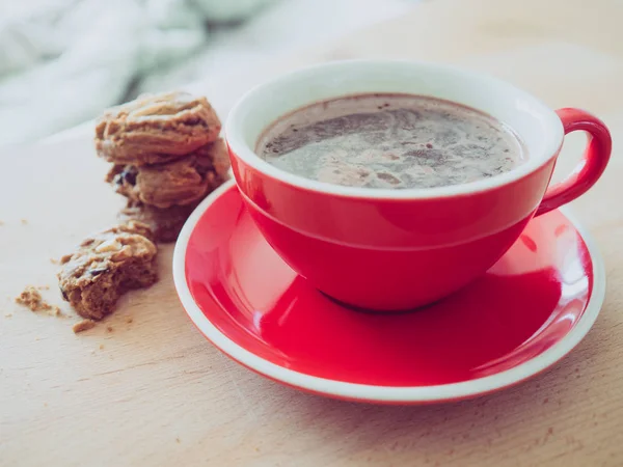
[request] Roughly how long would you say the coffee drink is?
(a) 48 mm (b) 100 mm (c) 23 mm (d) 11 mm
[reply] (b) 100 mm
[request] Among the red cup and the red saucer, which one is larger lengthwise?
(a) the red cup (b) the red saucer
[reply] (b) the red saucer
[request] Tell me the actual length of the cookie located at column 156, row 129.
(a) 50 mm (b) 104 mm (c) 24 mm (d) 216 mm
[reply] (a) 50 mm
[request] How far into the scene is the coffee drink, counting from the camera?
(a) 117 mm (b) 249 mm (c) 362 mm (d) 171 mm
[reply] (c) 362 mm
[request] Estimate how far from the lens the red cup is.
(a) 760 mm (b) 479 mm (c) 303 mm
[reply] (c) 303 mm
